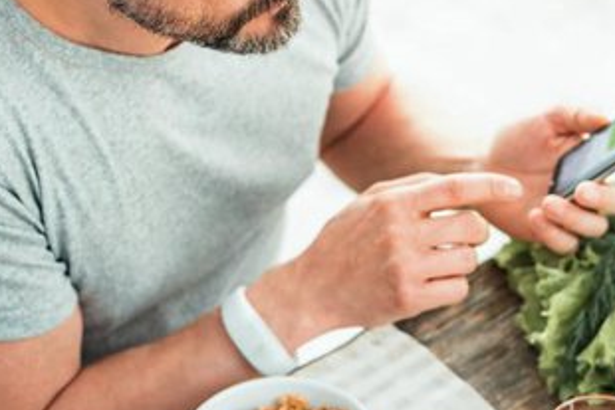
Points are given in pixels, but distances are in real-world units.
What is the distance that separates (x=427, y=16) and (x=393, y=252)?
205 cm

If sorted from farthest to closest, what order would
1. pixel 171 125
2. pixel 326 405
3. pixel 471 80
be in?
pixel 471 80
pixel 171 125
pixel 326 405

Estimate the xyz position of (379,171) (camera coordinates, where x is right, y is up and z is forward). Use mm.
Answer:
(87, 40, 1772)

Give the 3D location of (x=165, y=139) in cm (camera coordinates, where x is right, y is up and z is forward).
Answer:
(-14, 7, 150)

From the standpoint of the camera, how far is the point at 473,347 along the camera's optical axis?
1.41 m

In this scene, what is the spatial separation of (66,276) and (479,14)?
1.99m

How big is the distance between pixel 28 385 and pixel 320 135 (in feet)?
1.77

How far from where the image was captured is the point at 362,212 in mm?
1407

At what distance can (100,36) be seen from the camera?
4.73 ft

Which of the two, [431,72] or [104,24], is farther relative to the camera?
[431,72]

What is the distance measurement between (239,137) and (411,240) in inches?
12.0

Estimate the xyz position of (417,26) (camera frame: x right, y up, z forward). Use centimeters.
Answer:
(25, 40, 331)

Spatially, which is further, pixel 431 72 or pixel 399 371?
pixel 431 72

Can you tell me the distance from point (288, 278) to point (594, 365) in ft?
0.98

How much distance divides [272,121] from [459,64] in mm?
1604

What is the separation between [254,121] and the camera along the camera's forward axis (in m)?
1.61

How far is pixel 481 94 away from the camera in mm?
3073

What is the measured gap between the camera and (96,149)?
145cm

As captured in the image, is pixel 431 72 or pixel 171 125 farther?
pixel 431 72

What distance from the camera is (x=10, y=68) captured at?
1.40 meters

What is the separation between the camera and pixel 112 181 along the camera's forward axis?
4.86 ft

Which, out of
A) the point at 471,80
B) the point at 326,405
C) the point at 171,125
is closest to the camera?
the point at 326,405

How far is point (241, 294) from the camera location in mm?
1416
